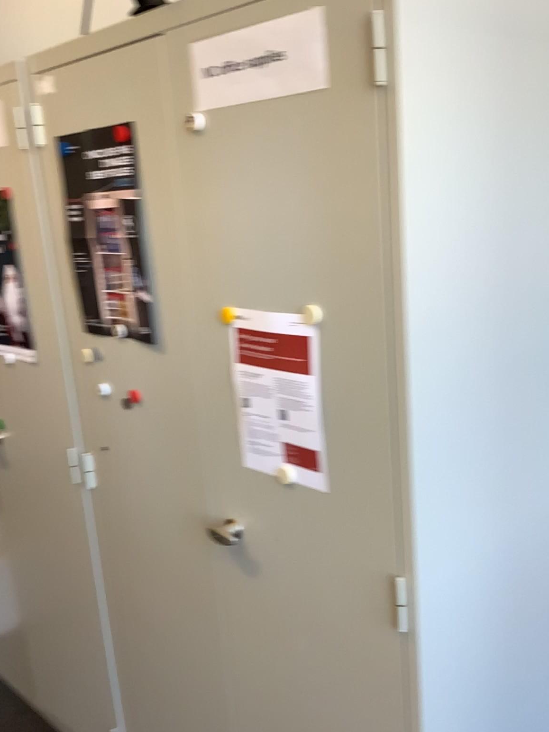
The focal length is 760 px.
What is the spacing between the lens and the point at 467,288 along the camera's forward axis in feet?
3.70

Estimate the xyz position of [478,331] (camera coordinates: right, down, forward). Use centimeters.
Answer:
(31, -5, 115)

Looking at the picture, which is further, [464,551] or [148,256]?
[148,256]

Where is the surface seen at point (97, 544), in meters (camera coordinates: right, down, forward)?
(-0.46, 0.46, 1.98)

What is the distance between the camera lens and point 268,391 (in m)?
1.28

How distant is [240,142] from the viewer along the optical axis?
3.98ft

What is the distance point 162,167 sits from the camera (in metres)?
1.41

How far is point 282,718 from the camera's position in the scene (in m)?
1.52

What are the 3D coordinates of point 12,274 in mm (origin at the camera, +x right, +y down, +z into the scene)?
(-674, -236, 1977)

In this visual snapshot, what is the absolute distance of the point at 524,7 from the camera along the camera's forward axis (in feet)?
3.70

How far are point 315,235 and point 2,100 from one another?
3.56ft

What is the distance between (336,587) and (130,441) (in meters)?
0.65

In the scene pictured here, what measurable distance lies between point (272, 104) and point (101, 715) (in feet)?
5.91

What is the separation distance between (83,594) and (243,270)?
4.08 feet

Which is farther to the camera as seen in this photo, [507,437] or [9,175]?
[9,175]

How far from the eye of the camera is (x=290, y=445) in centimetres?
123

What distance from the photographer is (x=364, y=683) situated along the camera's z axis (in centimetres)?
130

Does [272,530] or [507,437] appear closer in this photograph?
[507,437]

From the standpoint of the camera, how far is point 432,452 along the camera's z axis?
1.11 meters

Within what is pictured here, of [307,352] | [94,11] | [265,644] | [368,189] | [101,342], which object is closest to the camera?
[368,189]

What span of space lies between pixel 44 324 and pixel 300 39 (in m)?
1.10

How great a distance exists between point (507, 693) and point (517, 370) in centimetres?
60

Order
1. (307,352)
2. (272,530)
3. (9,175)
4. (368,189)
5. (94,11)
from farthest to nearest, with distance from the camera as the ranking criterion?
(94,11) → (9,175) → (272,530) → (307,352) → (368,189)
